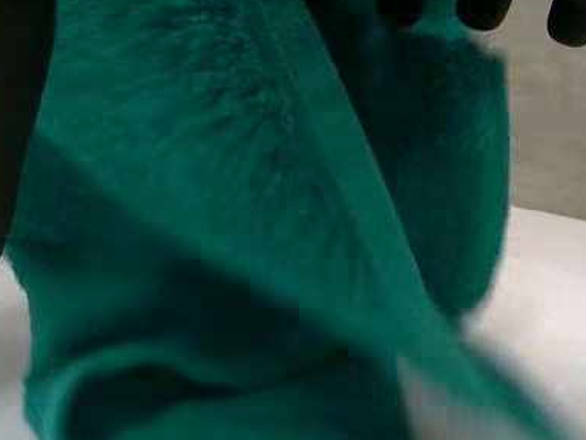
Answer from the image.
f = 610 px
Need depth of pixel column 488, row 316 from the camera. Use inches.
13.0 in
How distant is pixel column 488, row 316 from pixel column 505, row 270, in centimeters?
8.9 cm
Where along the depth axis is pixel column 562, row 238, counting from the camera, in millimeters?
504 mm
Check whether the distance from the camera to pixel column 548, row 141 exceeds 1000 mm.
nope
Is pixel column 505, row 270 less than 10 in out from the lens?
nope
